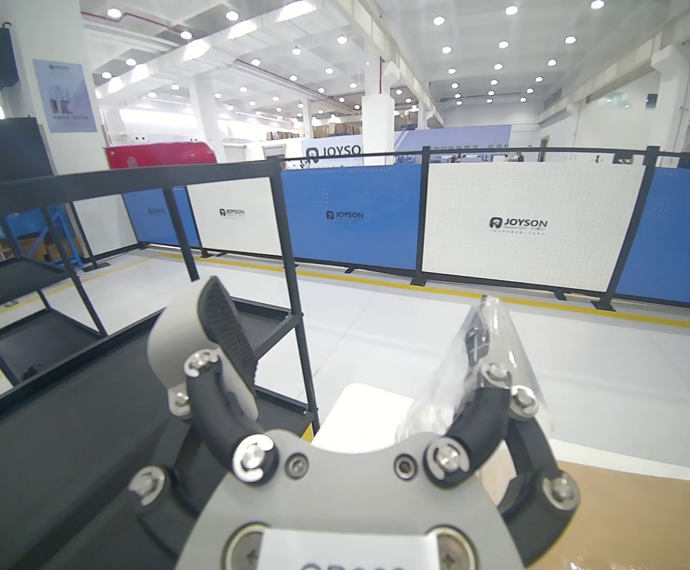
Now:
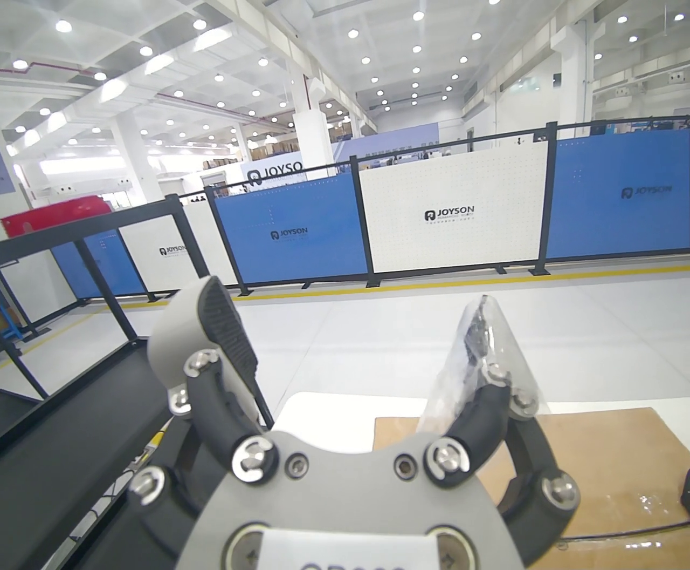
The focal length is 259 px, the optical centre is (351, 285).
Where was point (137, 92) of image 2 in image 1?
[217, 55]
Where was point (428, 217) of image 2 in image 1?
[493, 224]
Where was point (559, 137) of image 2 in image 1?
[652, 163]
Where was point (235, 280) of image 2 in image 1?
[280, 252]
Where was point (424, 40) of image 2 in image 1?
[513, 36]
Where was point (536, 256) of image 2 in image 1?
[604, 288]
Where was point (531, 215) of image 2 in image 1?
[606, 241]
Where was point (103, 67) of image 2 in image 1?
[190, 26]
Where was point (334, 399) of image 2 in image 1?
[397, 400]
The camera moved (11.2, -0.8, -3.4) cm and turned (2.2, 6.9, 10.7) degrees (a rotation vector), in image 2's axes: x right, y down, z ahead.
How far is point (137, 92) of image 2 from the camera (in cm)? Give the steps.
Same point in image 1: (217, 55)
Lens distortion: too large to triangulate
Depth by eye ≈ 336.9 cm
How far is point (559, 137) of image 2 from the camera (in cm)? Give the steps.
Same point in image 1: (652, 163)
Lens distortion: too large to triangulate
Depth by eye ≈ 180.5 cm
